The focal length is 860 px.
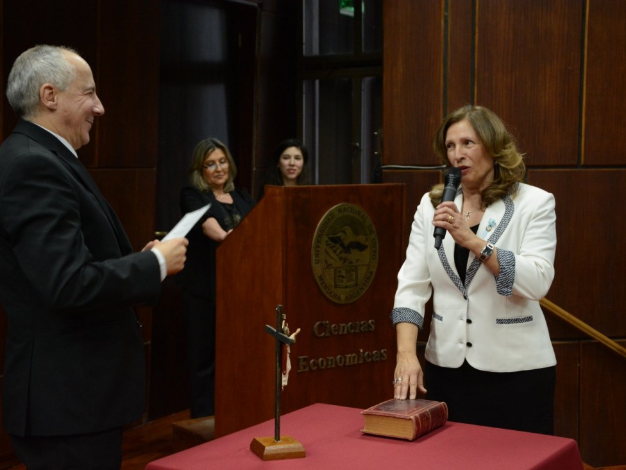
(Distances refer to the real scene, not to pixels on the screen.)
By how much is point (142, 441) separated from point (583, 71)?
10.4 ft

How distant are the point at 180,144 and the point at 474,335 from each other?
3627mm

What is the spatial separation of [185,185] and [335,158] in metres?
1.86

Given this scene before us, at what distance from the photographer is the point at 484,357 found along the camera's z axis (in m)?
2.61

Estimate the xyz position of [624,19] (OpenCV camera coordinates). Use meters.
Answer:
(1.51, -1.04, 4.17)

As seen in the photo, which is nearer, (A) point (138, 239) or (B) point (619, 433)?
(B) point (619, 433)

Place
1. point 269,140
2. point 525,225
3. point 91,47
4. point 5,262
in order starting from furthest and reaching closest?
point 269,140 > point 91,47 > point 525,225 > point 5,262

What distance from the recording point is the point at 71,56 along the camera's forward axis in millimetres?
2222

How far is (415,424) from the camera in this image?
200 cm

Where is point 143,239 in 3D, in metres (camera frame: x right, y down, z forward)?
(-1.03, 0.03, 5.25)

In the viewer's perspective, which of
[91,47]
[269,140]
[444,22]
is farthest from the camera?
[269,140]

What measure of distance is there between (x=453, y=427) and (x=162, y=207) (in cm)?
385

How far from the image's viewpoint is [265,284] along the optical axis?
146 inches

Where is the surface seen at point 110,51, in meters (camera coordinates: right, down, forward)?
(-1.18, -1.06, 4.98)

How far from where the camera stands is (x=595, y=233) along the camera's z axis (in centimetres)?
423

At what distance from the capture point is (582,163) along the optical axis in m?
4.19

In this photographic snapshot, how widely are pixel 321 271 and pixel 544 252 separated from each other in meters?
1.29

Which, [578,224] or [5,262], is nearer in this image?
[5,262]

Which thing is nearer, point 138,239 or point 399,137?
point 399,137

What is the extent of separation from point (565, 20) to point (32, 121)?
111 inches

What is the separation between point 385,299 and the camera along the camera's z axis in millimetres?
3923

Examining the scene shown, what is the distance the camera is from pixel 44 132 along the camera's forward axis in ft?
7.01

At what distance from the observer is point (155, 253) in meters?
2.10
